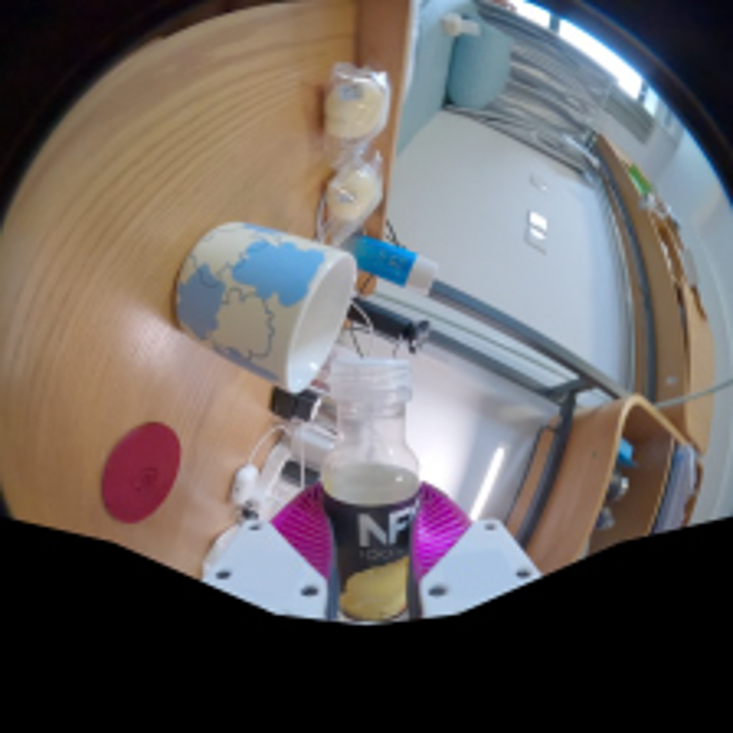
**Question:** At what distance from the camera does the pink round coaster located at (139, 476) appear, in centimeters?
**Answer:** Roughly 13.5 centimeters

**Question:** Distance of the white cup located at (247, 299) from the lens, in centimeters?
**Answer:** Roughly 11.7 centimeters

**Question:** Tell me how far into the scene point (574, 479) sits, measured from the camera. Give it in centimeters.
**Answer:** Roughly 39.0 centimeters

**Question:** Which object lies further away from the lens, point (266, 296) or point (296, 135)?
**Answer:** Point (296, 135)

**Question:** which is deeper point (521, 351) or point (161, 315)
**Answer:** Point (521, 351)

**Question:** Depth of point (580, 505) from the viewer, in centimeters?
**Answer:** Roughly 33.3 centimeters

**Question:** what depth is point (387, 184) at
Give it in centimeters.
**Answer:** Roughly 30.1 centimeters

